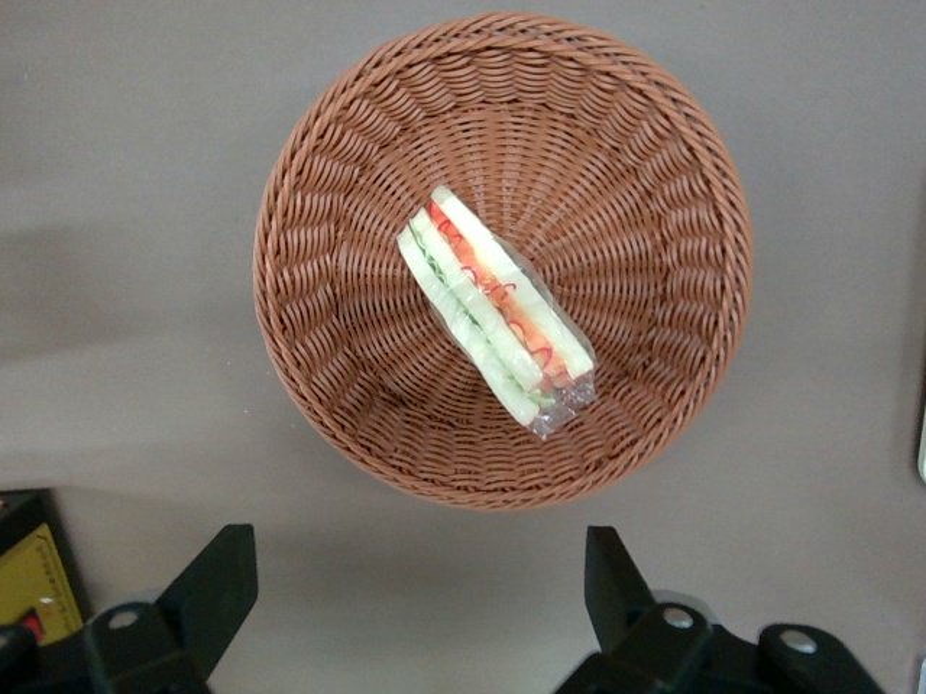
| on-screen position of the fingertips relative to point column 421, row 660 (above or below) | Above. |
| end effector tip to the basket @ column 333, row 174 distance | 24.5 cm. |
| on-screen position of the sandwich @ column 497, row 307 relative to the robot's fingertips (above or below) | Above. |
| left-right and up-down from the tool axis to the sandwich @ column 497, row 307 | 2.8 cm to the right, 5.5 cm up. |
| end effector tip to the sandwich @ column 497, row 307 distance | 15.2 cm. |
